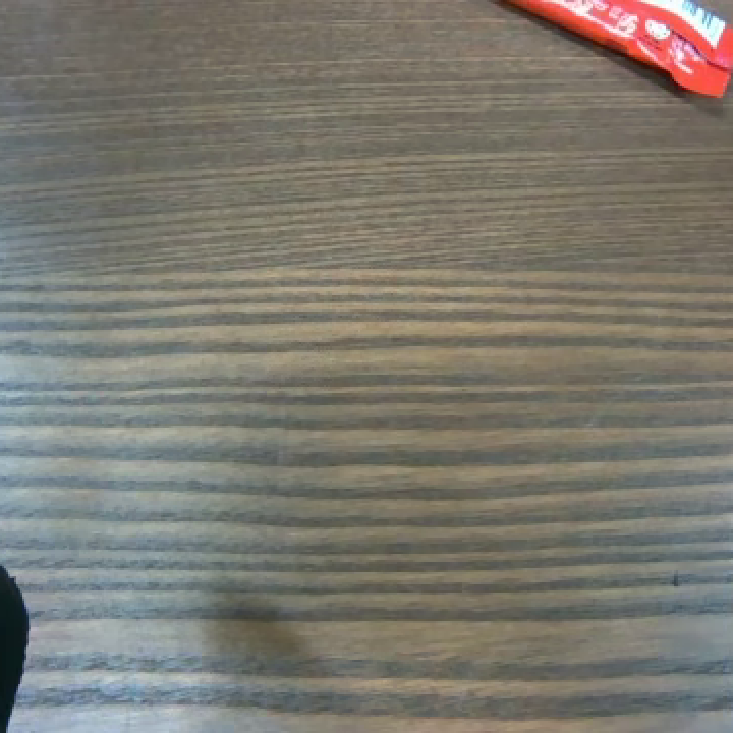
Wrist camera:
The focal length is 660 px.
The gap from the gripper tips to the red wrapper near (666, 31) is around 0.196 m.
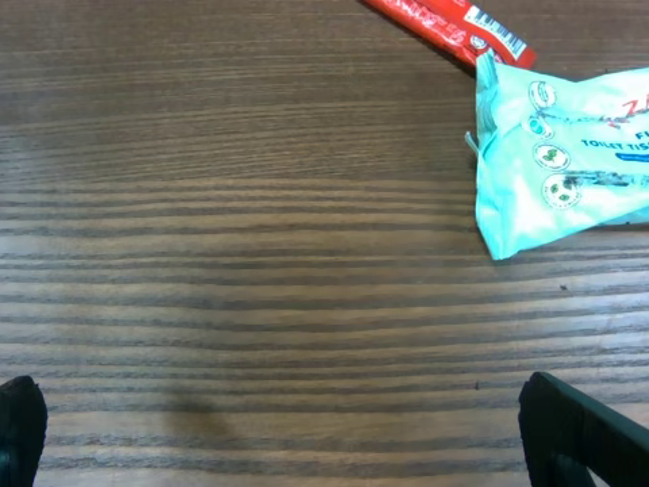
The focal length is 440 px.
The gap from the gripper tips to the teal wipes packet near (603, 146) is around 0.165 m.
